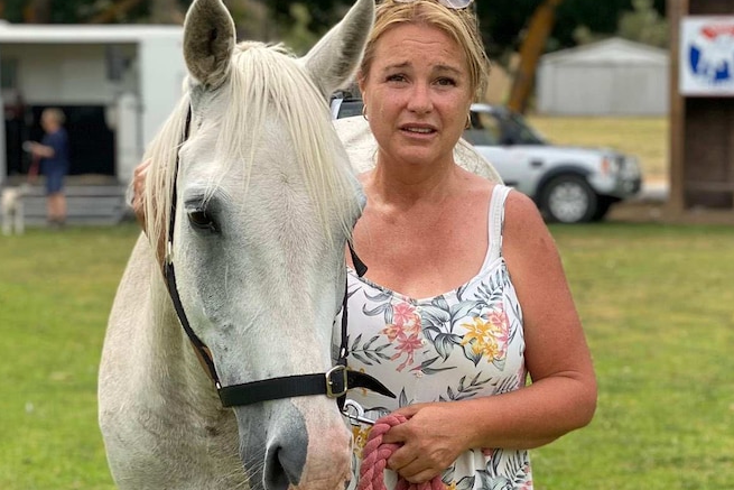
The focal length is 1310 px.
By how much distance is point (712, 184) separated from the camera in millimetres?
19956

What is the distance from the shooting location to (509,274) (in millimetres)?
2619

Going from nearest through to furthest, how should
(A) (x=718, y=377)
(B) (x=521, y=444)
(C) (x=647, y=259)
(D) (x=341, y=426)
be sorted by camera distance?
(D) (x=341, y=426) < (B) (x=521, y=444) < (A) (x=718, y=377) < (C) (x=647, y=259)

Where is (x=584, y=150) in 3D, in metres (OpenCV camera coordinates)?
(3.26, -1.41, 19.56)

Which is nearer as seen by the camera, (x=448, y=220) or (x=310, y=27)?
(x=448, y=220)

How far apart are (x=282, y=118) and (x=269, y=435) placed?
58 centimetres

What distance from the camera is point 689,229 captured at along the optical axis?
18.8 metres

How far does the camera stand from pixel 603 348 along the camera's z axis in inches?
384

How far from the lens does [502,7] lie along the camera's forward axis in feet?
83.7

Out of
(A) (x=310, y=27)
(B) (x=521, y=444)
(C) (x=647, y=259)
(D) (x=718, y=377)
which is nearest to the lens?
(B) (x=521, y=444)

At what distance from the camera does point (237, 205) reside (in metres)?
2.26

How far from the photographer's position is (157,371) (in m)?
2.99

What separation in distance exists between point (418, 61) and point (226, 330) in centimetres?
67

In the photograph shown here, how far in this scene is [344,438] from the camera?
2176 mm

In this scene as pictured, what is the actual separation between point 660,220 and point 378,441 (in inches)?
715

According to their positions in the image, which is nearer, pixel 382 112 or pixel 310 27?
pixel 382 112

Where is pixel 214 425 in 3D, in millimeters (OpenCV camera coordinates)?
(-348, 412, 2982)

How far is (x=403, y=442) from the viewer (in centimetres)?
244

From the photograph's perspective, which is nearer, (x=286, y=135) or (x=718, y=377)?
(x=286, y=135)

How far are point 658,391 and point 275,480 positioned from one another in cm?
639

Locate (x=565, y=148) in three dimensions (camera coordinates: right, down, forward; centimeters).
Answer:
(297, -144, 1952)

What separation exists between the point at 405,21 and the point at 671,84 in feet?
56.7

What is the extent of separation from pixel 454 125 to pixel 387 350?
47 cm
